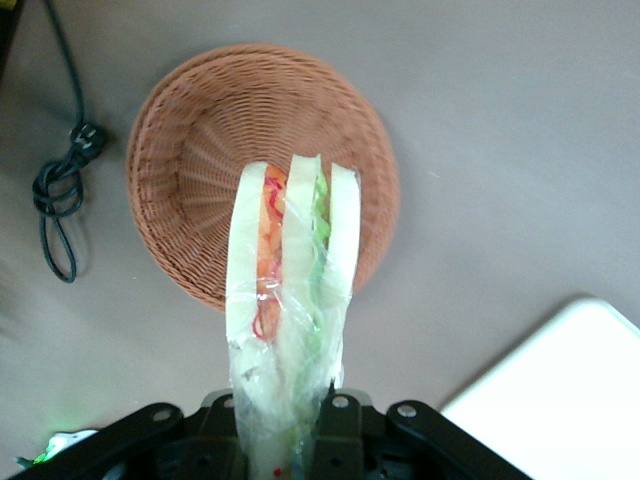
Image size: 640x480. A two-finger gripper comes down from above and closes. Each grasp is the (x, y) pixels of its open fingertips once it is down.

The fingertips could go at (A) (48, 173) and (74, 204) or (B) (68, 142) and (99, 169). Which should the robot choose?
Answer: B

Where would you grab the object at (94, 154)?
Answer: [[61, 135], [92, 182]]

